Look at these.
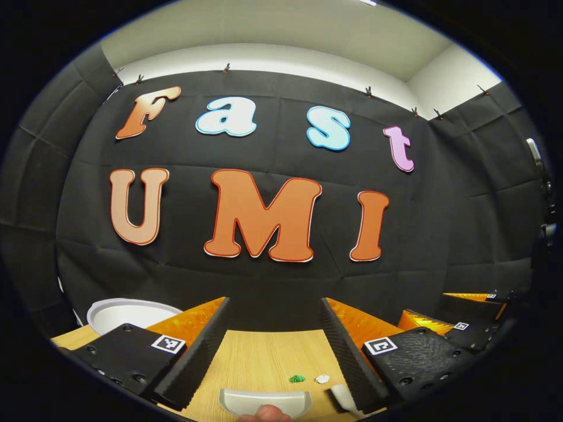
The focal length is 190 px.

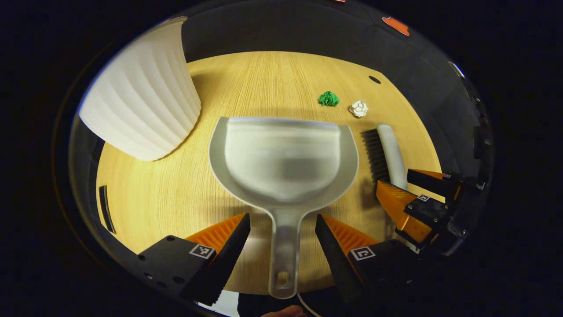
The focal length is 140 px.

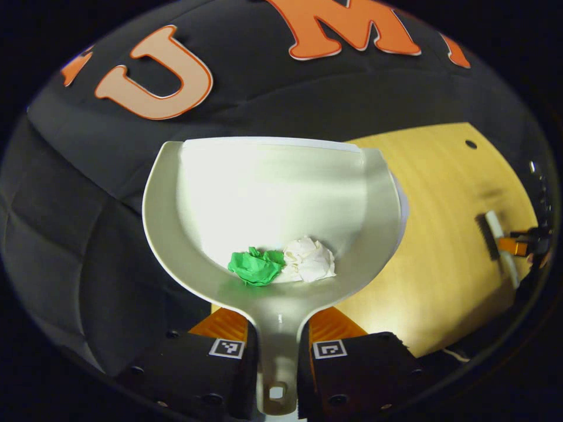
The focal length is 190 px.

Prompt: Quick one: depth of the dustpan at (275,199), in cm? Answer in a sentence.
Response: The dustpan at (275,199) sits about 16.2 cm away.

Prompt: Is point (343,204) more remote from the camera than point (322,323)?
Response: Yes

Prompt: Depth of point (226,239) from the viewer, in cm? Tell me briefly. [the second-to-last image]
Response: Somewhere near 8.9 cm.

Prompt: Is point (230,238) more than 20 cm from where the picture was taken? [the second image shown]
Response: No

